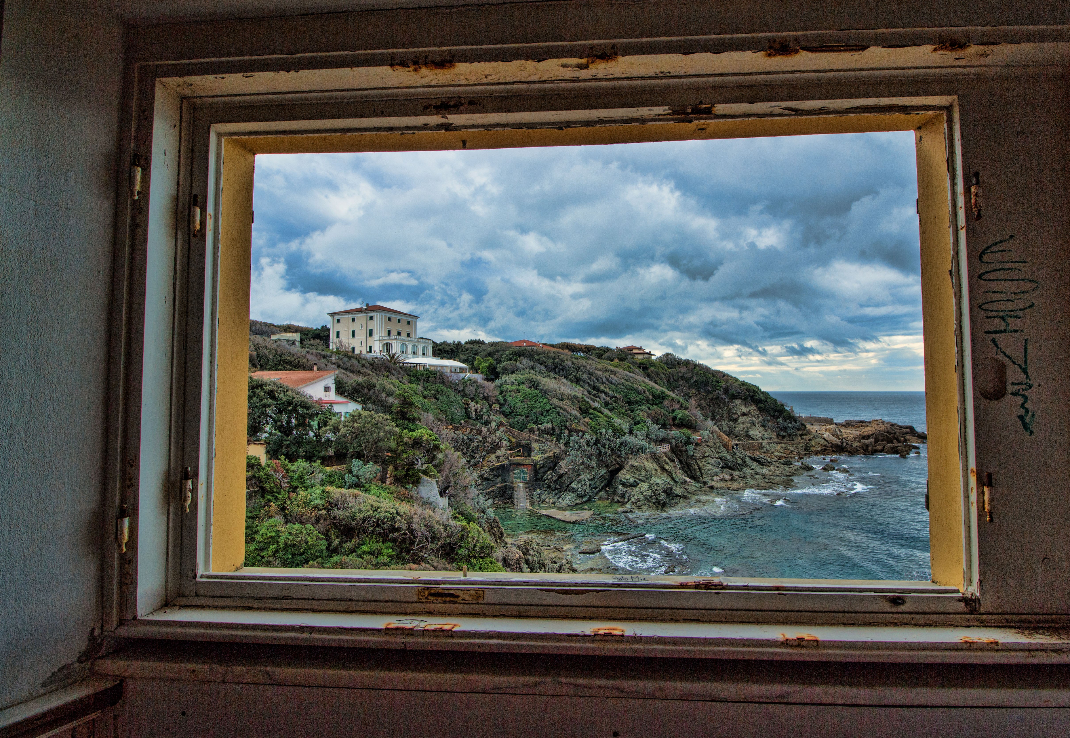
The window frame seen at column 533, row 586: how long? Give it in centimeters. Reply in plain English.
Around 120.0 cm, longest side.
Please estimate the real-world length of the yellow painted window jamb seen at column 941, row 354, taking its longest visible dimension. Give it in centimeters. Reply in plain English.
It's about 74.0 cm long.
